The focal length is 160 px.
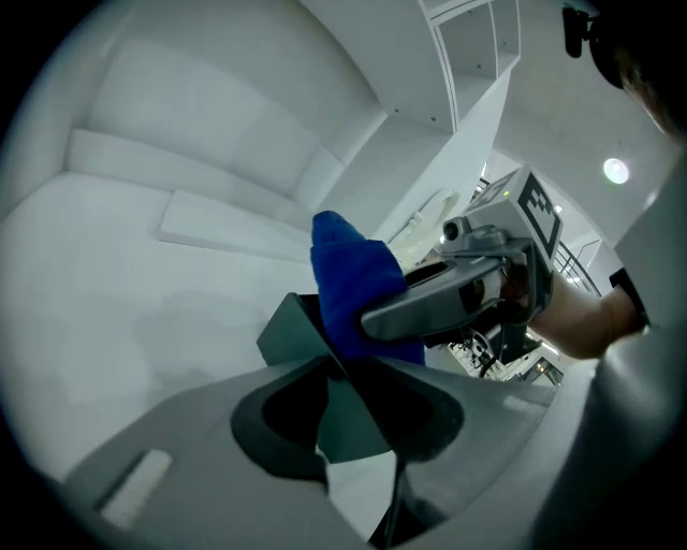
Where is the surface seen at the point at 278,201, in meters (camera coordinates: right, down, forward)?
(-0.190, -0.219, 0.418)

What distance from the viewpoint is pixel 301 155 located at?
0.38 m

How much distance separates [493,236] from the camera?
3.88 inches

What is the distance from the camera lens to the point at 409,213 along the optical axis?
94.8 centimetres

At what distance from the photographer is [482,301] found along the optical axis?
0.308ft

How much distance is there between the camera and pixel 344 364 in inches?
4.14

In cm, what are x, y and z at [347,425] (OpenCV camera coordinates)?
(0.2, 11.3, 9.8)

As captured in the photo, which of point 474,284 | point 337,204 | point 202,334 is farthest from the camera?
point 337,204

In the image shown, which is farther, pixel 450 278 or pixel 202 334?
pixel 202 334

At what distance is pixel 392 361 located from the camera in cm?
8.4

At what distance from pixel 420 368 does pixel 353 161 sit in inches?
22.90

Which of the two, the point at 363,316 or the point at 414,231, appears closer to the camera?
the point at 363,316

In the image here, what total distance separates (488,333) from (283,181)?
53.3cm

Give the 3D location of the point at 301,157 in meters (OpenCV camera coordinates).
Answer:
(-0.123, -0.340, 0.385)

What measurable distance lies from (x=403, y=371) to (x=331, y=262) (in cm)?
7.6

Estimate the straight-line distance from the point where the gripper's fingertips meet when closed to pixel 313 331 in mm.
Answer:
35

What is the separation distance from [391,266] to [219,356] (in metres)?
0.18

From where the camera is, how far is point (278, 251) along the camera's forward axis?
1.058 ft

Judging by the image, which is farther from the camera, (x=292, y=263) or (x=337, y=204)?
(x=337, y=204)

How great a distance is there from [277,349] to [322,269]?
99 mm

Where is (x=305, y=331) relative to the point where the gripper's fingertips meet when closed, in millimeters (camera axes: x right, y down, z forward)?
(-41, -9, 18)

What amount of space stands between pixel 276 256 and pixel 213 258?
127mm

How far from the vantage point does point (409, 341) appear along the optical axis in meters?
0.11

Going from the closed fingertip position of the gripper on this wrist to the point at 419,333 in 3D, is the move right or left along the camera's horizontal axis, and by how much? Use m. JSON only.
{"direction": "right", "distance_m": 0.041}

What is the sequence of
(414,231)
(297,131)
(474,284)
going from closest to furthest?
(474,284)
(297,131)
(414,231)

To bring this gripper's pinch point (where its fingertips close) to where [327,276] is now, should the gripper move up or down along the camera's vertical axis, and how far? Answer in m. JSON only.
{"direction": "up", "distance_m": 0.054}

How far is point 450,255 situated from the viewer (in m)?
0.14
